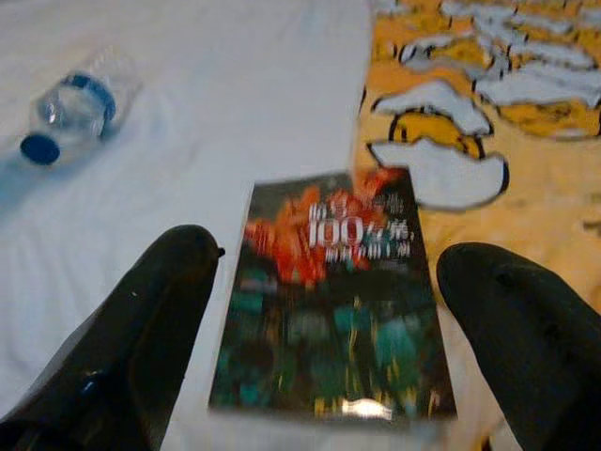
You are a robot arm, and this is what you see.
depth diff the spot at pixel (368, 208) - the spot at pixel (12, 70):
-8 inches
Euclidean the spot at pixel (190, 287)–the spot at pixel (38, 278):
11 inches
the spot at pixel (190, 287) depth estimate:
3 inches
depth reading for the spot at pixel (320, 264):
11 inches
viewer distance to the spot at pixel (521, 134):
17 inches
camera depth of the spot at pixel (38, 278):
11 inches
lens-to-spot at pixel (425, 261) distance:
11 inches
